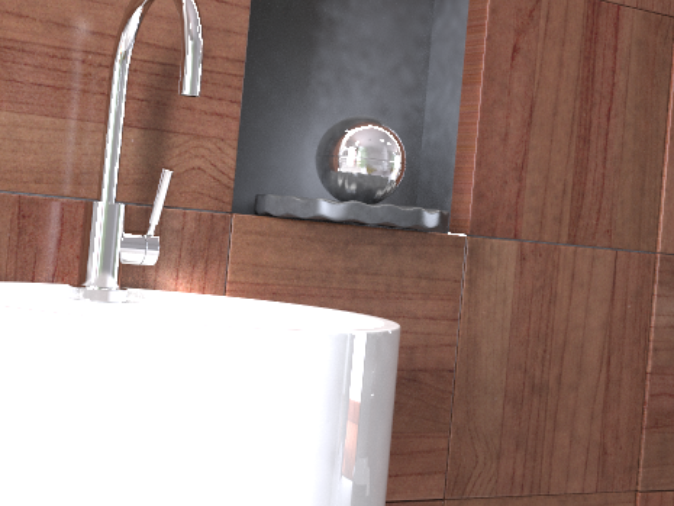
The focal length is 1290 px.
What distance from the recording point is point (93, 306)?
1.22m

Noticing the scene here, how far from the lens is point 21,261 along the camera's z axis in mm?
1267

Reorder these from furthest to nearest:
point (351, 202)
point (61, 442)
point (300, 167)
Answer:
point (300, 167) > point (351, 202) > point (61, 442)

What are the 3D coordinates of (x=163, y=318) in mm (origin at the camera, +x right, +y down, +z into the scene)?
(-169, 63, 1260)

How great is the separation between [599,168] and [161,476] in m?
0.90

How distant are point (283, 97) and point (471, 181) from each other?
0.82ft

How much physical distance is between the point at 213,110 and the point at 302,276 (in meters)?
0.21

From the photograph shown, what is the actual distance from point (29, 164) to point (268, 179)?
13.6 inches

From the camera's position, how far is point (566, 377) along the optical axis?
5.38ft

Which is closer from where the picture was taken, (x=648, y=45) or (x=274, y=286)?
(x=274, y=286)

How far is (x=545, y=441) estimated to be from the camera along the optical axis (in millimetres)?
1628

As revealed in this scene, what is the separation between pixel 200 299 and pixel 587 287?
22.5 inches

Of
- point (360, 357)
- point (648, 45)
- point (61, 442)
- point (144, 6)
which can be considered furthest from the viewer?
point (648, 45)

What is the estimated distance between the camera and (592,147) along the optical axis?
5.38 feet

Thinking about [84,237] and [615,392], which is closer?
[84,237]

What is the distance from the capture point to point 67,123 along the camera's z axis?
4.21 feet

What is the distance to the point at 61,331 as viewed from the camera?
3.02 feet

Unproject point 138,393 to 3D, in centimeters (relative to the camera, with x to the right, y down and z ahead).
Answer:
(-14, 10, 92)

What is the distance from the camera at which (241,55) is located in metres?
1.38

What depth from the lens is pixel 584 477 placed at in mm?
1666

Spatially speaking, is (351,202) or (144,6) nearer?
(144,6)

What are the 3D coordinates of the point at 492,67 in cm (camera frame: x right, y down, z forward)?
(19, -23, 155)

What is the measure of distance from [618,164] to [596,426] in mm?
342
